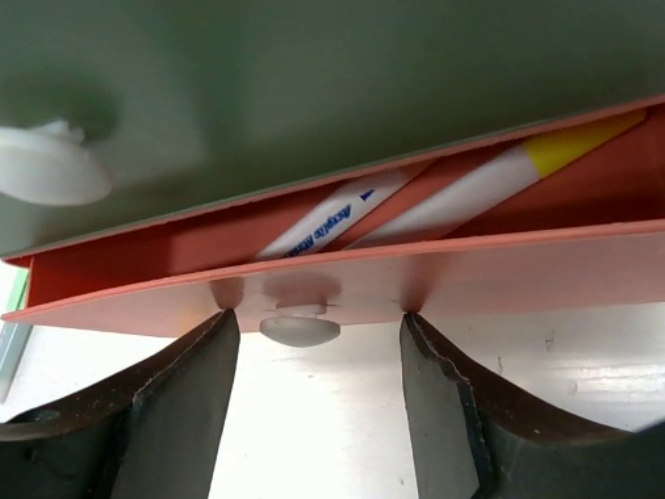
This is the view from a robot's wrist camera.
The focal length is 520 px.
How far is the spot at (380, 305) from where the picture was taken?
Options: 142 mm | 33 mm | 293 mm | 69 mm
142 mm
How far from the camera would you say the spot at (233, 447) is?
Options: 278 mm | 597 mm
278 mm
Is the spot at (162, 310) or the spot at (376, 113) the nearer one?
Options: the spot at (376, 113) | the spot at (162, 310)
the spot at (376, 113)
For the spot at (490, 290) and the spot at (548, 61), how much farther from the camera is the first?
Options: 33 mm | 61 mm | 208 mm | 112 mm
61 mm
